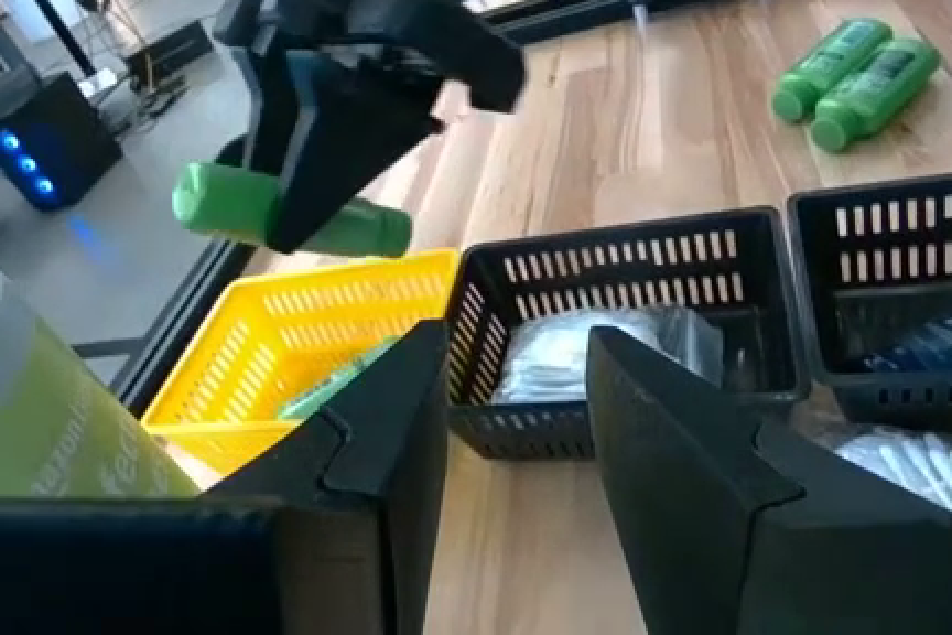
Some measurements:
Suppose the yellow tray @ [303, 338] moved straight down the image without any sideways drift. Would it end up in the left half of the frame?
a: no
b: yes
b: yes
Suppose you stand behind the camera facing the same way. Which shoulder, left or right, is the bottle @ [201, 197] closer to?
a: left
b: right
a: left
